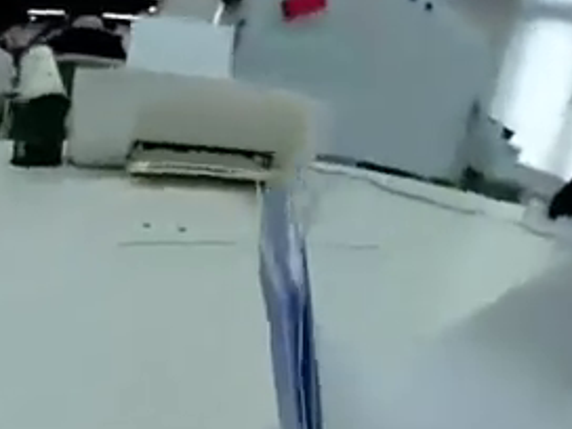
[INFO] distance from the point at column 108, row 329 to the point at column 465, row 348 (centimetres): 22.7
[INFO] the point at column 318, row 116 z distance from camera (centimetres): 72.0
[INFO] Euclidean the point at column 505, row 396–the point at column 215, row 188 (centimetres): 45.6
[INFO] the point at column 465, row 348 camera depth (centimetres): 27.3
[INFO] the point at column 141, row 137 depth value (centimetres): 62.8
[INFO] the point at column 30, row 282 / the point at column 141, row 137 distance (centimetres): 41.0
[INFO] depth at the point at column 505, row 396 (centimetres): 21.6
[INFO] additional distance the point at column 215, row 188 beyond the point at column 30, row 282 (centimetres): 34.1
